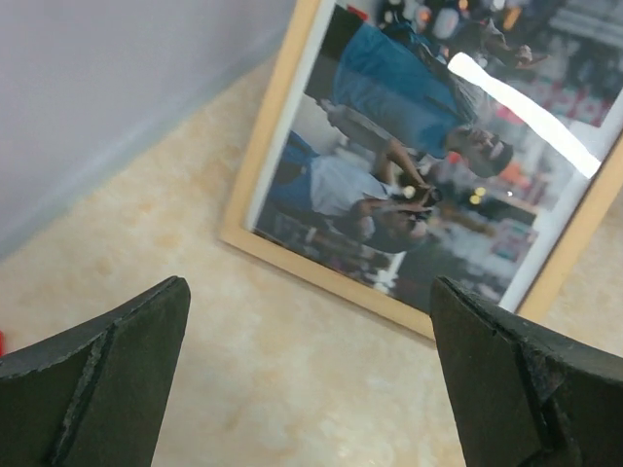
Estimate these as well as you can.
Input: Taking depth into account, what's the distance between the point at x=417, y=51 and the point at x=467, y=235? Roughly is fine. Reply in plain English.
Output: Estimated: 174 mm.
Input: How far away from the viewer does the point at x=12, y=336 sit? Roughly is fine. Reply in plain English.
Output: Its depth is about 429 mm.
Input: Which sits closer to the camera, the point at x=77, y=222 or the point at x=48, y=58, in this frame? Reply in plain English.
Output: It's the point at x=48, y=58.
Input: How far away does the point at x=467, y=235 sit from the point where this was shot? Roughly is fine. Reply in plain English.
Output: Estimated at 395 mm.
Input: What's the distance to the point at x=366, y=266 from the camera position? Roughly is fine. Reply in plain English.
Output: 432 mm or so.
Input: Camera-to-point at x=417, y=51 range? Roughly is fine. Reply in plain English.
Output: Approximately 370 mm.
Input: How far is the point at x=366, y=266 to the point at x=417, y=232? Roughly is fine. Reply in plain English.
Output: Just about 63 mm.
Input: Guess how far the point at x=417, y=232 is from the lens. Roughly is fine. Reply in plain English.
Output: About 407 mm from the camera.
